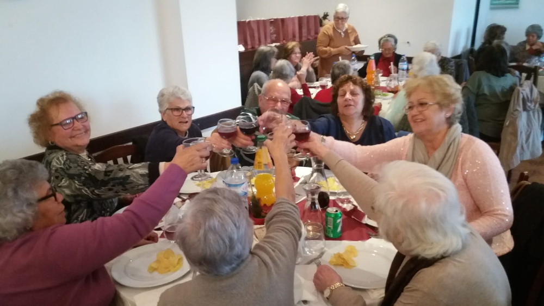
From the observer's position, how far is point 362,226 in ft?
5.67

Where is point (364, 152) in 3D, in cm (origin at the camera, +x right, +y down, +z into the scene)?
(55, 0, 220)

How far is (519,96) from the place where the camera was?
11.8 feet

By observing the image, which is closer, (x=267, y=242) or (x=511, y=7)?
(x=267, y=242)

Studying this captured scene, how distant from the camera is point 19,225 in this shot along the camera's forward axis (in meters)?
1.19

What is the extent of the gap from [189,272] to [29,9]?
90.0 inches

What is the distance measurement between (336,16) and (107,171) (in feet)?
15.5

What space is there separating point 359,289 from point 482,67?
3447 mm

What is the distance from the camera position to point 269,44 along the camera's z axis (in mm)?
6512

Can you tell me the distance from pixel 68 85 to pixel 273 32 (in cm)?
443

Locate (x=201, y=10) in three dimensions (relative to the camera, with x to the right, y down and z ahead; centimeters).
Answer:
(-65, -132, 345)

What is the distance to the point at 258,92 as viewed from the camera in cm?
405

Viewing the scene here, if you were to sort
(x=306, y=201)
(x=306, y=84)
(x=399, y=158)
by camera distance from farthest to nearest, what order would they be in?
(x=306, y=84), (x=399, y=158), (x=306, y=201)

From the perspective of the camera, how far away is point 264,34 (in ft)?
21.0

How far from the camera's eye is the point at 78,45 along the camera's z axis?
9.47 feet

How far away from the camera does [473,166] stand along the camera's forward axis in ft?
5.58

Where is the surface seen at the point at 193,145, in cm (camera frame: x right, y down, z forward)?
(-35, -3, 166)

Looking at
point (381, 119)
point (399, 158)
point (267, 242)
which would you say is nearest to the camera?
point (267, 242)

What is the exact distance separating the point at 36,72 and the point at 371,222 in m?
2.52

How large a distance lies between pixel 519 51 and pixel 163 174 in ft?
23.9

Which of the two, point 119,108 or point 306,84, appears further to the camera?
point 306,84

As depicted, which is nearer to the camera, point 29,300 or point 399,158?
point 29,300

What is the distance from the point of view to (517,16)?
732 cm
